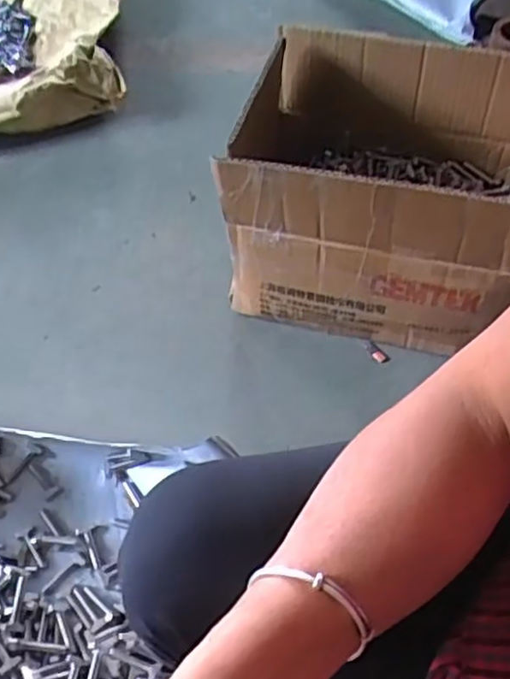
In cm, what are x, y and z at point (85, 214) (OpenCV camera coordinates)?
(-25.8, -18.9, 104.1)

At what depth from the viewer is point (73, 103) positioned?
1.093 meters

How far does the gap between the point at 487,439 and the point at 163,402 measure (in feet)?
1.854

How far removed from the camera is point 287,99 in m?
0.834

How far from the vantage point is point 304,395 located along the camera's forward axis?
2.747 ft

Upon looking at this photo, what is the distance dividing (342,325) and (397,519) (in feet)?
1.795

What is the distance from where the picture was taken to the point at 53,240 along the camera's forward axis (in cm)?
99.6

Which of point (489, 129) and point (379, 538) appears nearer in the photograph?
point (379, 538)

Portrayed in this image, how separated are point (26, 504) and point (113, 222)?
0.457m

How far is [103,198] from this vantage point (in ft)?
3.433

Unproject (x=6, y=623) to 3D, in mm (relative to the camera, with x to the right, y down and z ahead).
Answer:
(-252, 289, 662)

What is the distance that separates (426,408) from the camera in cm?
32.8

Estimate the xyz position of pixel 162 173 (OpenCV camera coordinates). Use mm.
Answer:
(-147, -265, 1090)

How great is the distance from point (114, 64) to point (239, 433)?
664mm

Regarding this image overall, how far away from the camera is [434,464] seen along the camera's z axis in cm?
31.2

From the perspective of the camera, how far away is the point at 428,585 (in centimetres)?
31.1

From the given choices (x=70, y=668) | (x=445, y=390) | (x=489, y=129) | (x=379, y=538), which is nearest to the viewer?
(x=379, y=538)

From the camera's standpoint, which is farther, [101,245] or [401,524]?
[101,245]

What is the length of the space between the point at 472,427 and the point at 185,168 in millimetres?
865

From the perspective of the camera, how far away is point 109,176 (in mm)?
1056

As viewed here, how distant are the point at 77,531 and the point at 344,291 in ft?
1.350

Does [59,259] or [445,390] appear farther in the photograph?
[59,259]

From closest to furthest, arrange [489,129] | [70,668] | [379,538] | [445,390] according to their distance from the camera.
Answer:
[379,538] → [445,390] → [70,668] → [489,129]
